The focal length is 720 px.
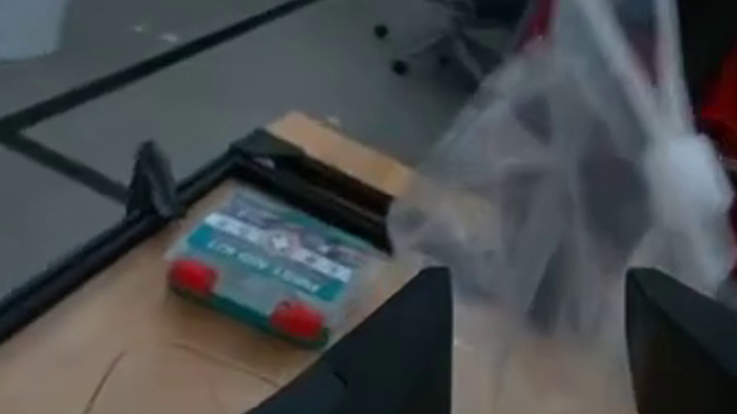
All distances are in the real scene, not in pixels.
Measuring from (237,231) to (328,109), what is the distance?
2.192 meters

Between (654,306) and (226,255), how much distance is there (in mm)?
545

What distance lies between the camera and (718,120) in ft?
6.032

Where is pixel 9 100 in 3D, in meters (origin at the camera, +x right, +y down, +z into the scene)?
(-1.021, -0.311, 2.220)

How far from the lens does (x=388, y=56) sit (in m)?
3.438

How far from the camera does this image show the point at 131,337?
58.0cm

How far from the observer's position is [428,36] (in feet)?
12.406

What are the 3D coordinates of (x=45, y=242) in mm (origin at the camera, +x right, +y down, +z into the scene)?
(-739, 79, 1792)

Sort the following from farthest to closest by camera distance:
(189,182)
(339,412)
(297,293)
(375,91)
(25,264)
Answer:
(375,91) > (25,264) > (189,182) > (297,293) > (339,412)

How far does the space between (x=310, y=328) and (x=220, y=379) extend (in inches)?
3.01

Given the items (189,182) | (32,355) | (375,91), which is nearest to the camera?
(32,355)

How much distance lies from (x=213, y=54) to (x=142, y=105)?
54.6 cm

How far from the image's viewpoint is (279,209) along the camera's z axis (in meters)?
0.681

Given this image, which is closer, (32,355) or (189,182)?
(32,355)

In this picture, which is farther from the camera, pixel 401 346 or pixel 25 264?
pixel 25 264

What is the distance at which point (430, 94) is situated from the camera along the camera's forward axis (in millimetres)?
3217

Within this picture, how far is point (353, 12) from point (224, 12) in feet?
2.542

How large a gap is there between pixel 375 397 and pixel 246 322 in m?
0.564

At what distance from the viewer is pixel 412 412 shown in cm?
7.1

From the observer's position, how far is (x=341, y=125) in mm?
2733

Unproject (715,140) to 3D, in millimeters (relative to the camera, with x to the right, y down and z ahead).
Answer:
(967, -183, 1871)

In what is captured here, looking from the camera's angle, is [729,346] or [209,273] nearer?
[729,346]

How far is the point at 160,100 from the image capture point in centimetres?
246.4
